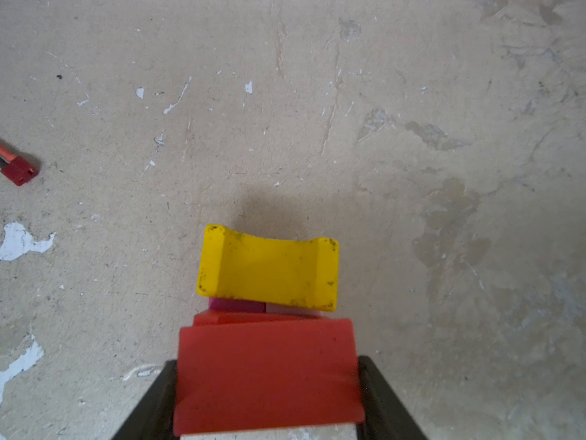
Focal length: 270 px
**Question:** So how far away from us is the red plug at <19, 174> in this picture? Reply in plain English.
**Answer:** As far as I can tell, the red plug at <19, 174> is 5.3 inches from the camera.

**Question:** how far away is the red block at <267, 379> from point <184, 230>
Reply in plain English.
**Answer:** Taking depth into account, point <184, 230> and the red block at <267, 379> are 3.9 inches apart.

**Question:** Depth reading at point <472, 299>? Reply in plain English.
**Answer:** The camera is separated from point <472, 299> by 6.6 inches.

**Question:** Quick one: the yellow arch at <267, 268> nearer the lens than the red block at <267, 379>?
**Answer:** Nope.

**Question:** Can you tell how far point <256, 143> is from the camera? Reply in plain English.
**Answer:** The camera is separated from point <256, 143> by 6.7 inches.

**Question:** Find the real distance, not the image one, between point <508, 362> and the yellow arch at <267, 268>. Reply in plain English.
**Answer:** Measured point to point, point <508, 362> and the yellow arch at <267, 268> are 5.8 inches apart.

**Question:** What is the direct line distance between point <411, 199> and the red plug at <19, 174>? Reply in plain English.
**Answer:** Straight-line distance, point <411, 199> to the red plug at <19, 174>: 9.2 inches.

